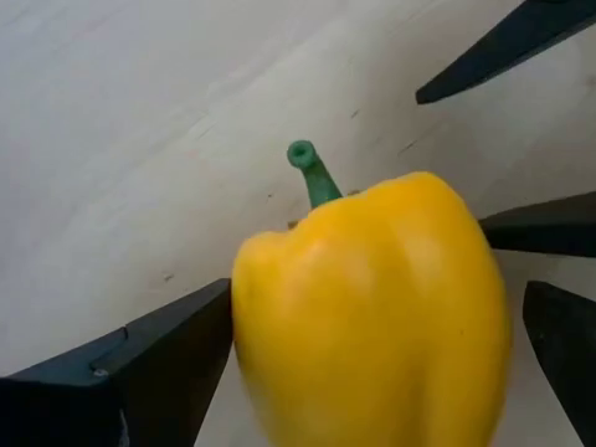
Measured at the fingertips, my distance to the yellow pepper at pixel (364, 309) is 26mm.
